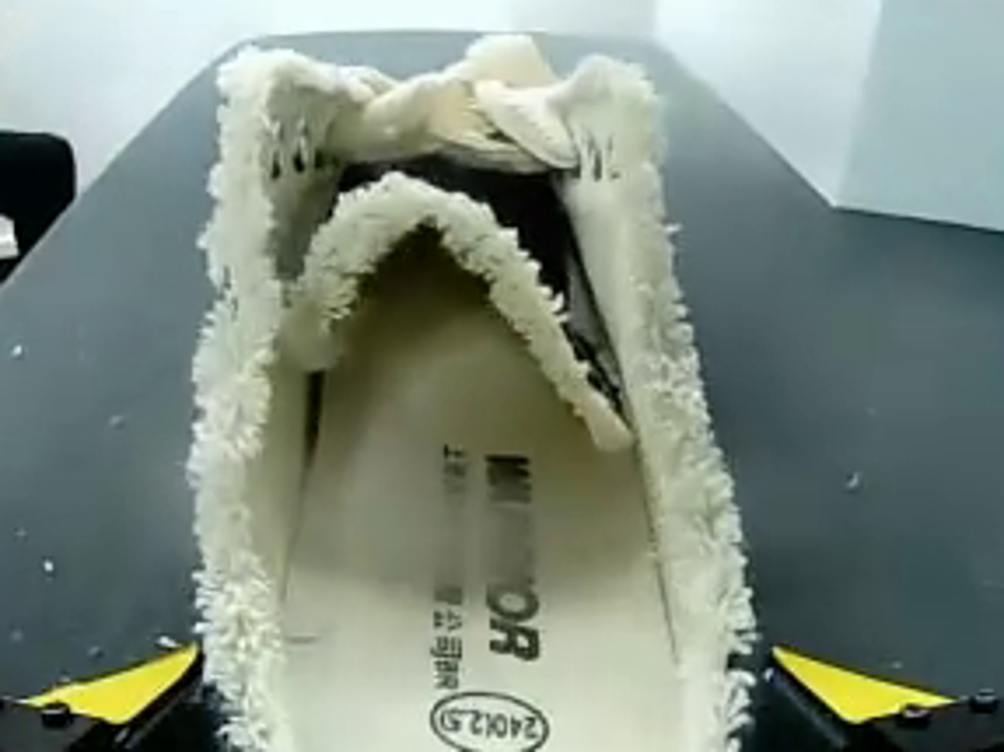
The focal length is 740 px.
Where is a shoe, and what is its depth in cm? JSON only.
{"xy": [474, 592], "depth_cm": 12.2}
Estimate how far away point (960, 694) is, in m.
0.136
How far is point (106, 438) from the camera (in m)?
0.187
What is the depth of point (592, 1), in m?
1.307
